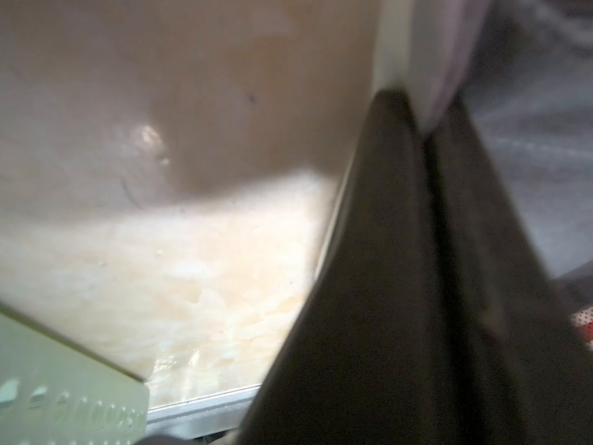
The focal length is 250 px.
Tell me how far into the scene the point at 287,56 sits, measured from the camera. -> 7.4 cm.
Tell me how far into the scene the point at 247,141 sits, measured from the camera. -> 8.7 cm.
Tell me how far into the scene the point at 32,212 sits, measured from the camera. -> 8.8 cm.
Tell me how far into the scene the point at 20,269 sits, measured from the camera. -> 10.0 cm.
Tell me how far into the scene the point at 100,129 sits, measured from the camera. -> 7.7 cm.
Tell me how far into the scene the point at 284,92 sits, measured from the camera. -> 7.9 cm.
